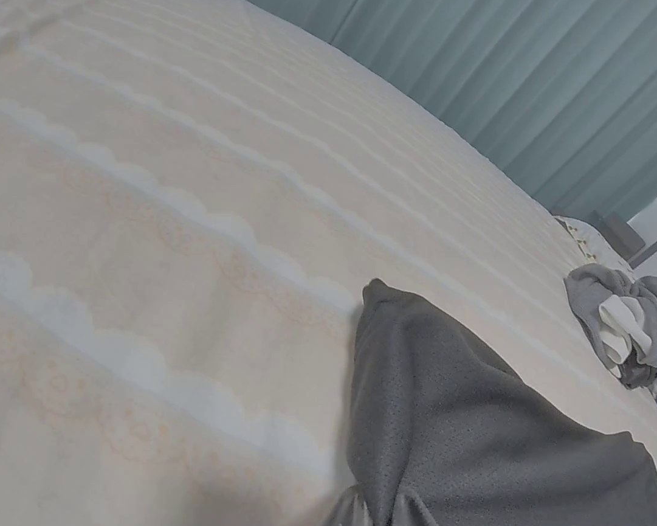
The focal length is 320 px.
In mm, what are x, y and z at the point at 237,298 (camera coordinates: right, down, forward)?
(-37, 14, 128)

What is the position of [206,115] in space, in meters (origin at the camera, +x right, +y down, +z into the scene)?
(-0.089, -0.108, 0.223)

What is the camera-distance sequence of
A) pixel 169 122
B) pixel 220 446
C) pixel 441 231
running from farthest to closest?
pixel 441 231
pixel 169 122
pixel 220 446

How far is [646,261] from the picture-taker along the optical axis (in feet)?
3.215

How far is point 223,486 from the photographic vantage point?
0.076 m

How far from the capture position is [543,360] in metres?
0.222

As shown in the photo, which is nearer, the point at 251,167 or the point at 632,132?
the point at 251,167

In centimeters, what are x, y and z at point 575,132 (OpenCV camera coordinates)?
(110.4, -66.7, 117.6)

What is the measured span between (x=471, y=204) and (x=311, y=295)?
1.193ft

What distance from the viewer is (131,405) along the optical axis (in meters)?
0.081

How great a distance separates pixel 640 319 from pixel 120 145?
576 mm

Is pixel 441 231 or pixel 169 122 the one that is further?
pixel 441 231

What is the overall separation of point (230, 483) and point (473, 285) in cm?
22.8

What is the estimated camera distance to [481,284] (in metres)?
0.254

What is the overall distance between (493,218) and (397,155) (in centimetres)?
19.0

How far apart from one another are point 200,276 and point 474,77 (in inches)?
60.42

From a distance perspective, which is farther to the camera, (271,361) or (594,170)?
(594,170)

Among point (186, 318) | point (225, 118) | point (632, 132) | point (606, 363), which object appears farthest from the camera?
point (632, 132)

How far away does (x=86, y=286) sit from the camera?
10.0 centimetres

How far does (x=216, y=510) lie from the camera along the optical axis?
70mm

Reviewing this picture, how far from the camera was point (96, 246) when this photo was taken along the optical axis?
11.3 cm

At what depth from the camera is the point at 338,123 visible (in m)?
0.353

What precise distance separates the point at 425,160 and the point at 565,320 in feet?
0.980
